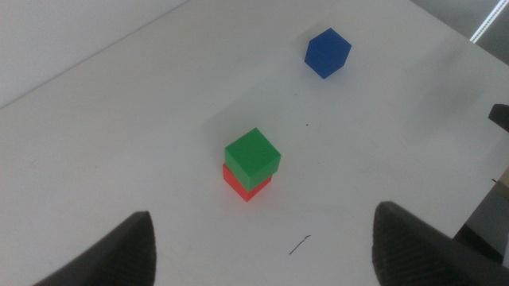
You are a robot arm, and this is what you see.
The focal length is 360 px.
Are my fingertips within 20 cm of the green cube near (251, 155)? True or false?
False
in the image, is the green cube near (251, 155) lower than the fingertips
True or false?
False
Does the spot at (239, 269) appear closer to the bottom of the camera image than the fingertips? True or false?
True
